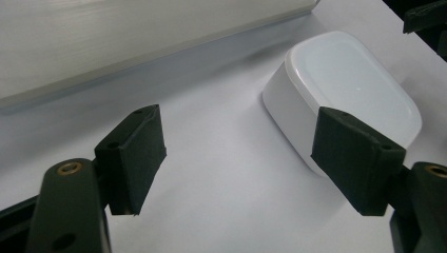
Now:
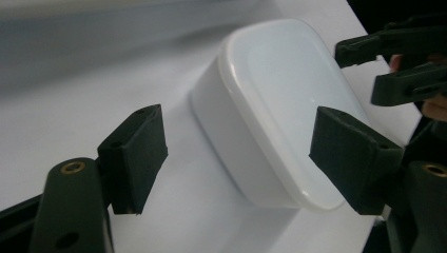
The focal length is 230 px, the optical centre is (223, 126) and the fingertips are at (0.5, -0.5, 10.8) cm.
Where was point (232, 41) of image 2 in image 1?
[294, 50]
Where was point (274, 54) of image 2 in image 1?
[325, 57]
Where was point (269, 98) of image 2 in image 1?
[325, 89]
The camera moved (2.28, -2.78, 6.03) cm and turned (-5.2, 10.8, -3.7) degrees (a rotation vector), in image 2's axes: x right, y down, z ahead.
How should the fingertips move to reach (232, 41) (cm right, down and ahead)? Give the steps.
Match in image 1: (294, 50)
Lens distortion: small
Without the rotation = (294, 50) rotated by (5.2, -10.8, 3.7) degrees = (255, 33)
Disparity in x = 255 − 232 = 23 px
Pixels from centre = 255 − 223 = 32 px
Depth = (focal length × move right − pixels from centre × move ahead) / disparity = (230 × 2.28 − 32 × 6.03) / 23 = (524.4 − 192.96) / 23 = 331.44 / 23 = 14.4 cm
Right of the camera = (x − centre x) × depth / focal length = (232 − 223) × 14.4 / 230 = 0.6 cm
Down from the camera = (y − centre y) × depth / focal length = (41 − 126) × 14.4 / 230 = -5.3 cm
Offset = (right, down, depth) − fingertips = (0.6, -5.3, 14.4) − (0.5, -0.5, 10.8) = (0.1, -4.8, 3.6) cm
Would closing now pinch that exact spot? no
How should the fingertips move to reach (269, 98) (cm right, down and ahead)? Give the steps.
Match in image 1: (325, 89)
Lens distortion: small
Without the rotation = (325, 89) rotated by (5.2, -10.8, 3.7) degrees = (281, 75)
Disparity in y = 75 − 98 = -23 px
Pixels from centre = 75 − 126 = -51 px
Depth = (focal length × move down − pixels from centre × move ahead) / disparity = (230 × (-2.78) − (-51) × 6.03) / (-23) = (-639.4 − (-307.53)) / (-23) = -331.87 / (-23) = 14.4 cm
Right of the camera = (x − centre x) × depth / focal length = (269 − 223) × 14.4 / 230 = 2.9 cm
Down from the camera = (y − centre y) × depth / focal length = (98 − 126) × 14.4 / 230 = -1.8 cm
Offset = (right, down, depth) − fingertips = (2.9, -1.8, 14.4) − (0.5, -0.5, 10.8) = (2.4, -1.3, 3.6) cm
Would closing now pinch that exact spot? no
